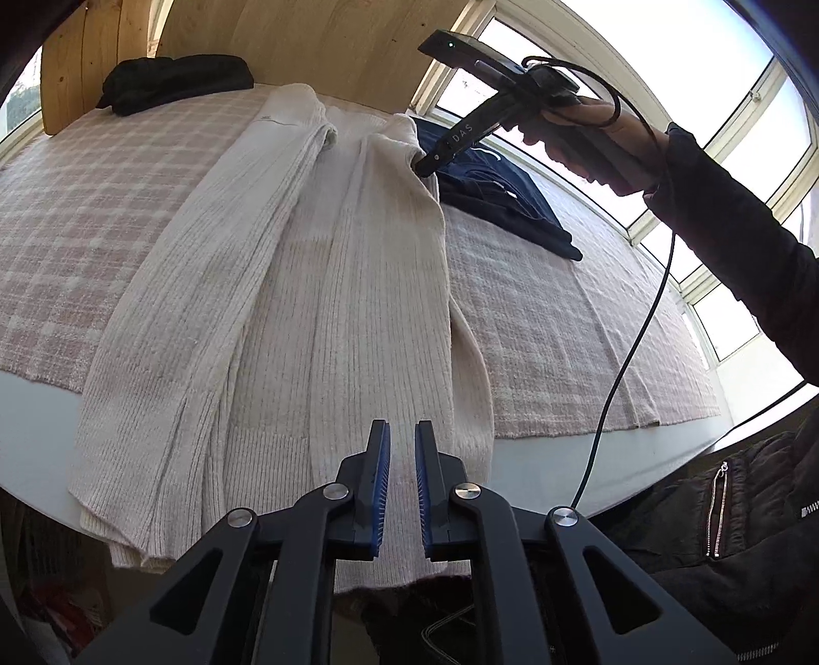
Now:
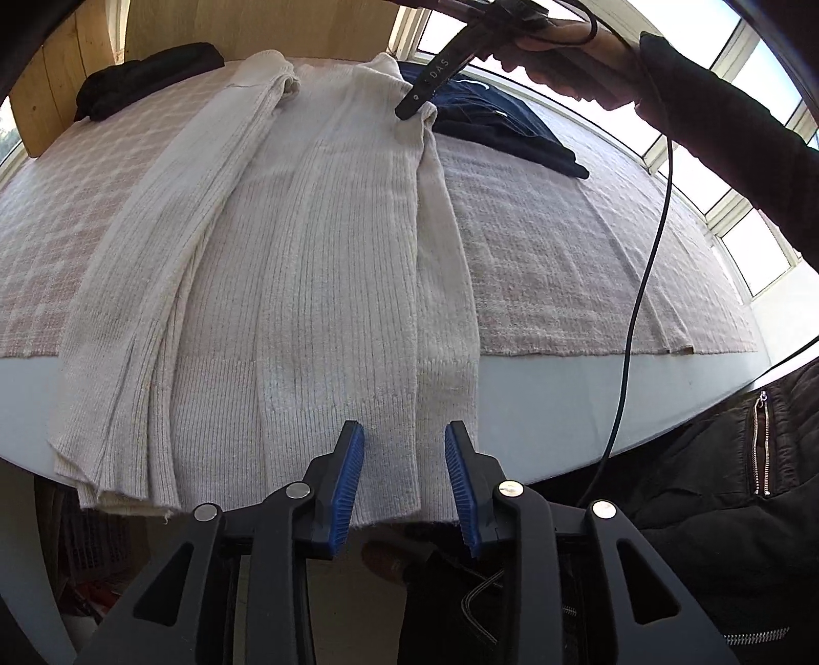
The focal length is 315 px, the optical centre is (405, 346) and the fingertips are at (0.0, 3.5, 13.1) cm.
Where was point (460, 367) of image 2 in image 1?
[480, 452]
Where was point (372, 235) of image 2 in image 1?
[411, 324]
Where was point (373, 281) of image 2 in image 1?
[415, 374]
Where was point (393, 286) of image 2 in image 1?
[433, 380]
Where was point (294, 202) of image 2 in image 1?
[336, 276]
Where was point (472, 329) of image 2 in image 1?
[488, 418]
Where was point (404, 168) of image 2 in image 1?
[435, 249]
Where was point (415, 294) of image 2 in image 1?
[452, 389]
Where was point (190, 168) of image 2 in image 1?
[232, 214]
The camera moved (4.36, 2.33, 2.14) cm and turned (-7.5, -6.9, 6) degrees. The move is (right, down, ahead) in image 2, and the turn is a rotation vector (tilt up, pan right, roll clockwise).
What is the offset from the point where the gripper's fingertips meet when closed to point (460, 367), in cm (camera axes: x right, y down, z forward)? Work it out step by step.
In image 1: (480, 452)
Lens distortion: small
With the camera's turn undone = (480, 452) rotated by (7.5, 6.9, -6) degrees = (527, 401)
Disparity in x = 527 - 460 = 67 px
Pixels from centre = 527 - 405 = 122 px
Depth = (focal length * move right - pixels from centre * move ahead) / disparity = (315 * 4.36 - 122 * 2.14) / 67 = (1373.4 - 261.08) / 67 = 1112.32 / 67 = 16.6 cm
Right of the camera = (x - centre x) * depth / focal length = (460 - 405) * 16.6 / 315 = 2.9 cm
Down from the camera = (y - centre y) * depth / focal length = (367 - 346) * 16.6 / 315 = 1.1 cm
From the fingertips = (right, down, depth) - fingertips = (2.9, 1.1, 16.6) - (0.0, 3.5, 13.1) = (2.9, -2.4, 3.5) cm
Between the fingers? no
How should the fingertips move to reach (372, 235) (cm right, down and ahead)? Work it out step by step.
In image 1: (411, 324)
Lens distortion: small
With the camera's turn undone = (411, 324) rotated by (7.5, 6.9, -6) degrees = (445, 279)
Disparity in x = 445 - 372 = 73 px
Pixels from centre = 445 - 405 = 40 px
Depth = (focal length * move right - pixels from centre * move ahead) / disparity = (315 * 4.36 - 40 * 2.14) / 73 = (1373.4 - 85.6) / 73 = 1287.8 / 73 = 17.6 cm
Right of the camera ~ -1.9 cm
Down from the camera ~ -6.5 cm
From the fingertips = (right, down, depth) - fingertips = (-1.9, -6.5, 17.6) - (0.0, 3.5, 13.1) = (-1.9, -10.0, 4.5) cm
Between the fingers? no
